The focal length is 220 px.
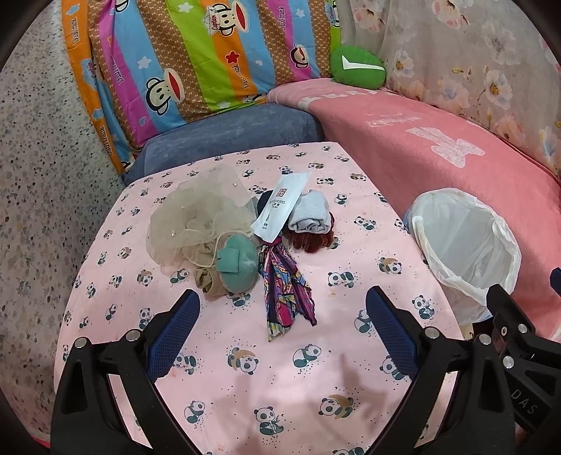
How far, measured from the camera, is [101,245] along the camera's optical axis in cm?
37.1

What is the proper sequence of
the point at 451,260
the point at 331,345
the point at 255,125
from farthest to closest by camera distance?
the point at 255,125 > the point at 451,260 > the point at 331,345

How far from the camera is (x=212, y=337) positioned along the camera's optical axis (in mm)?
230

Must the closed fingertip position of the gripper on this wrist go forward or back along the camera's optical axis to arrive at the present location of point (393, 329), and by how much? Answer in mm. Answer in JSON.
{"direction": "back", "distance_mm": 51}

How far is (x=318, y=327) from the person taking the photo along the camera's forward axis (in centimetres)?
23.0

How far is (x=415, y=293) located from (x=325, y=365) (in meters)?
0.15

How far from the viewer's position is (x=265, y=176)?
0.46 m

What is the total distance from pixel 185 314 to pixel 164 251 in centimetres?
19.6

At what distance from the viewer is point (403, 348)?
6.8 cm

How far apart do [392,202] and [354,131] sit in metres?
0.26

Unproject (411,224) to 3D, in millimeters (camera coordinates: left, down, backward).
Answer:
(-218, -4, -315)

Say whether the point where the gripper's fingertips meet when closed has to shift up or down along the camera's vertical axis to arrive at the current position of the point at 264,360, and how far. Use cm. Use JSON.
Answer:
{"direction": "down", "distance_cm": 11.4}

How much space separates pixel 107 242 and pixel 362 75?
1.42m

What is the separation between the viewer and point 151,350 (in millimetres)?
62

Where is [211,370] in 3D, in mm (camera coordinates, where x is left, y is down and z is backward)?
(80, 165, -199)

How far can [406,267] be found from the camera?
10.57 inches

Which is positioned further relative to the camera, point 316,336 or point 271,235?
point 271,235

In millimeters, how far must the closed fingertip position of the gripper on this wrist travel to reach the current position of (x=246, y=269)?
134

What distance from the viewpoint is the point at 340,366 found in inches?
7.58

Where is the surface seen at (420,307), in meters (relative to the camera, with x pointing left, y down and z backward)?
(-0.179, 0.103, -0.222)

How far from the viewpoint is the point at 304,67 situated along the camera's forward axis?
3.203 feet

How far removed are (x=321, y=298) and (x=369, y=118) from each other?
1.977 feet

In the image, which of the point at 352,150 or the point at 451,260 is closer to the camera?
the point at 451,260

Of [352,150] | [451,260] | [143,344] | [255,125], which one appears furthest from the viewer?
[255,125]

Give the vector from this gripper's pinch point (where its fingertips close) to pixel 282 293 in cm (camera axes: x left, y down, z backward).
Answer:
(-0.2, 4.6, -12.8)

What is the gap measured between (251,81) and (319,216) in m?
1.00

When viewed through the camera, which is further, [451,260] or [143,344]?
[451,260]
